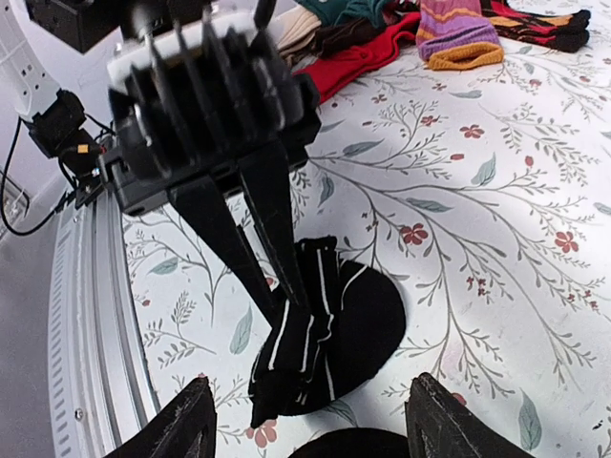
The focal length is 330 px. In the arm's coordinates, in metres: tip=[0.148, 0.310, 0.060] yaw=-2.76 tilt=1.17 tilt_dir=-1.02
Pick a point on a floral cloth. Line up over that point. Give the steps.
Floral cloth: at (463, 183)
Going straight down, the gripper lands at: (353, 410)
Gap right in the picture ≈ 0.082 m
Gap up in the picture ≈ 0.116 m
Picture right, in the arm's axes = (cos(yaw), sin(yaw)) = (cos(-2.76), sin(-2.76)) = (-0.928, -0.372)
Picture up, in the arm's axes = (-sin(yaw), cos(yaw)) = (0.372, -0.928)
Move = gap right × picture right + gap up × picture up = 0.082 × (-0.928, -0.372) + 0.116 × (0.372, -0.928) = (-0.033, -0.138) m
Goal = tip + move = (0.148, 0.310) + (-0.033, -0.138) = (0.115, 0.172) m
Length of the move = √((-0.033)² + (-0.138)²) = 0.142 m
Lined up before moving (within 0.02 m)? 0.142 ≥ 0.02, so no
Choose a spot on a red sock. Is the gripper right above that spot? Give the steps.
Red sock: at (331, 73)
Going straight down, the gripper lands at: (353, 410)
Gap right in the picture ≈ 0.015 m (measured in the arm's xy plane; from this camera angle, the point appears left of the landing spot)
Gap up in the picture ≈ 0.283 m
Picture right, in the arm's axes = (cos(yaw), sin(yaw)) = (cos(-2.76), sin(-2.76)) = (-0.928, -0.372)
Picture up, in the arm's axes = (-sin(yaw), cos(yaw)) = (0.372, -0.928)
Move = gap right × picture right + gap up × picture up = 0.015 × (-0.928, -0.372) + 0.283 × (0.372, -0.928) = (0.091, -0.268) m
Goal = tip + move = (0.148, 0.310) + (0.091, -0.268) = (0.239, 0.042) m
Length of the move = √(0.091² + (-0.268)²) = 0.283 m
Lined up (within 0.02 m)? 0.283 ≥ 0.02, so no
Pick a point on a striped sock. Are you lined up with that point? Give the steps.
Striped sock: at (456, 38)
Going straight down, the gripper lands at: (353, 410)
Gap right in the picture ≈ 0.140 m
Gap up in the picture ≈ 0.267 m
Picture right, in the arm's axes = (cos(yaw), sin(yaw)) = (cos(-2.76), sin(-2.76)) = (-0.928, -0.372)
Picture up, in the arm's axes = (-sin(yaw), cos(yaw)) = (0.372, -0.928)
Move = gap right × picture right + gap up × picture up = 0.140 × (-0.928, -0.372) + 0.267 × (0.372, -0.928) = (-0.031, -0.300) m
Goal = tip + move = (0.148, 0.310) + (-0.031, -0.300) = (0.117, 0.010) m
Length of the move = √((-0.031)² + (-0.300)²) = 0.302 m
Lined up (within 0.02 m)? 0.302 ≥ 0.02, so no
